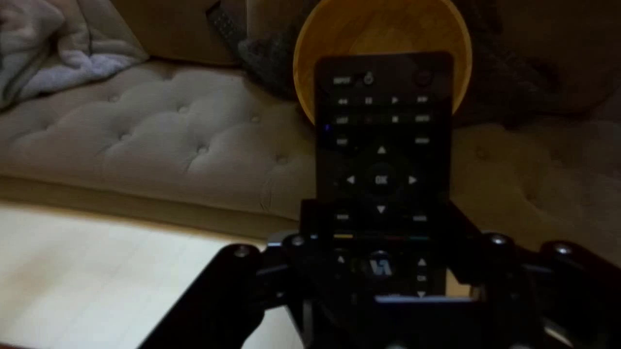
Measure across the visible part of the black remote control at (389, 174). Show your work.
Real span ≈ 5.5 cm
Endpoints: (316, 174), (449, 174)
Span in the image = 449 - 316 = 133 px
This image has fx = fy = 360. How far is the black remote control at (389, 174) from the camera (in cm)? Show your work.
Depth = focal length × real span / span in the image = 360 × 5.5 / 133 = 14.9 cm
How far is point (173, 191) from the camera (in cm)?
66.5
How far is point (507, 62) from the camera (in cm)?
64.0
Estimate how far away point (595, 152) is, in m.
0.70
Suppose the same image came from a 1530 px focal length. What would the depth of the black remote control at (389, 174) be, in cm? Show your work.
Depth = focal length × real span / span in the image = 1530 × 5.5 / 133 = 63.3 cm
